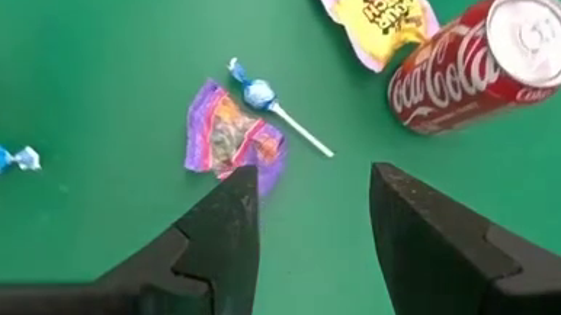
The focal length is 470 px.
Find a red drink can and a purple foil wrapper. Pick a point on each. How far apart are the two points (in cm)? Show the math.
Red drink can: at (497, 61), depth ≈ 23.6 cm
Purple foil wrapper: at (233, 141), depth ≈ 31.9 cm
Gap across the image ≈ 14.6 cm
Depth gap = 31.9 - 23.6 = 8.3 cm
Straight-line distance = √(gap across the image² + depth gap²) = √(14.6² + 8.3²) = 16.8 cm
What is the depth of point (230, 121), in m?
0.32
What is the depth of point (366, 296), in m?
0.32
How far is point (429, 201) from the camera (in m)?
0.08
